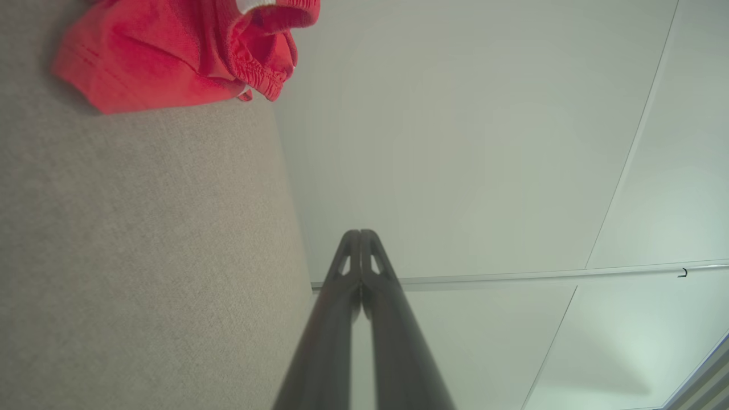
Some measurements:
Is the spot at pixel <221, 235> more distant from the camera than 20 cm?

Yes

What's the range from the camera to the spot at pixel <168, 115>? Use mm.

About 187 mm

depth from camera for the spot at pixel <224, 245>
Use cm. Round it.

About 25 cm

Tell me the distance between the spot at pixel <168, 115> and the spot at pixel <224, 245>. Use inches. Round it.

About 5 in

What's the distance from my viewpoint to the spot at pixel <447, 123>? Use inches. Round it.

About 24 in

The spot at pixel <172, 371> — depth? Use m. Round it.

About 0.19 m

